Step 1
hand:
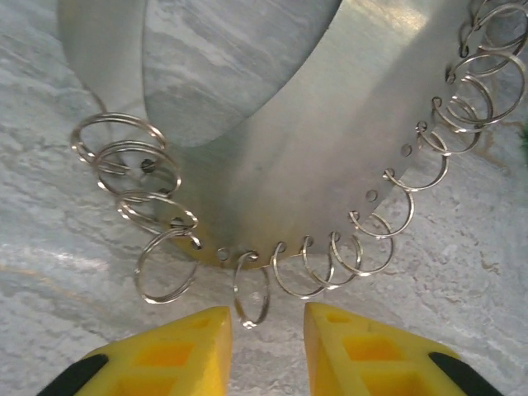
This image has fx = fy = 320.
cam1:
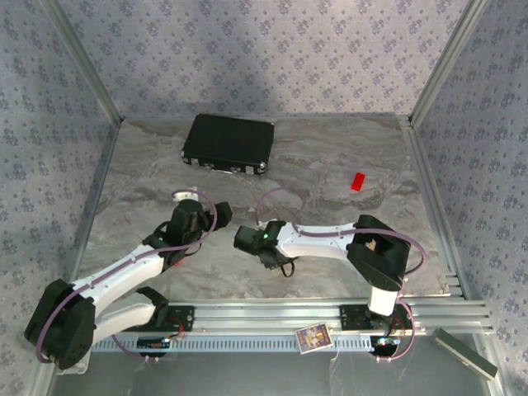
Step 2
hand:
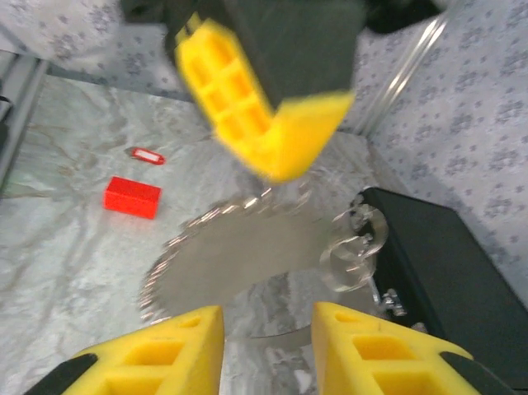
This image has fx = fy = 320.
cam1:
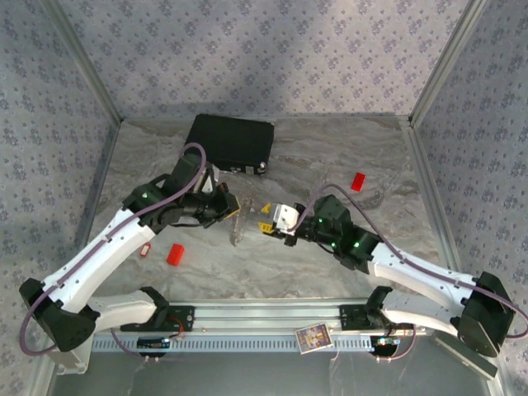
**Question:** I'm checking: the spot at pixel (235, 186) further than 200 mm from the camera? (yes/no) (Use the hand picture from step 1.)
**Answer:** no

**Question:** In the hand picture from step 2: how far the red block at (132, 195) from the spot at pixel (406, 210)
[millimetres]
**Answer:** 401

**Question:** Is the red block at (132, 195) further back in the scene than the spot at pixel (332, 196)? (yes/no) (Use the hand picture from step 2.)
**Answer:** no

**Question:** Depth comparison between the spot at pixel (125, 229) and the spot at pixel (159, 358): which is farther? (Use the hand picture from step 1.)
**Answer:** spot at pixel (125, 229)

